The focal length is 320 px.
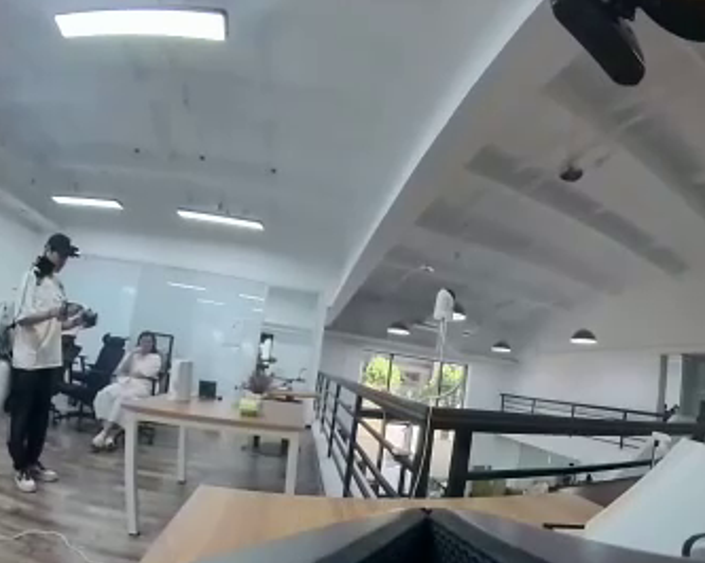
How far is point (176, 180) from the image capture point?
499.0 centimetres

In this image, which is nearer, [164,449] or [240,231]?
[164,449]

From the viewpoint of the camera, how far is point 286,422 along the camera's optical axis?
5.675ft

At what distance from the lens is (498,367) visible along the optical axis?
18.421 feet

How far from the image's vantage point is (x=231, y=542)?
46.8 cm

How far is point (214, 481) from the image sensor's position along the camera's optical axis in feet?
7.880

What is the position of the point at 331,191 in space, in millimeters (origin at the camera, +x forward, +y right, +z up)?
(4836, -326, 1320)

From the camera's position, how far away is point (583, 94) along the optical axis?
2.153 metres

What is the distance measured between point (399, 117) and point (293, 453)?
3167 mm

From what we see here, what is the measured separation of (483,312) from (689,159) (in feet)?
14.944

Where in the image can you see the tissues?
[680,502]

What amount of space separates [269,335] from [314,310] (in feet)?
2.762

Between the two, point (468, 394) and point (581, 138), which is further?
point (468, 394)

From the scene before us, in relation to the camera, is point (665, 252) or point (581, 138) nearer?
point (581, 138)

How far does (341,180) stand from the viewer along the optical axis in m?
4.545

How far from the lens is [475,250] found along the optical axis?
17.175 ft

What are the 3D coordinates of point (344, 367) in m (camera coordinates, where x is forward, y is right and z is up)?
(5.919, -0.192, -1.596)

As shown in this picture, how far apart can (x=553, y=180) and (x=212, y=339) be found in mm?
5242
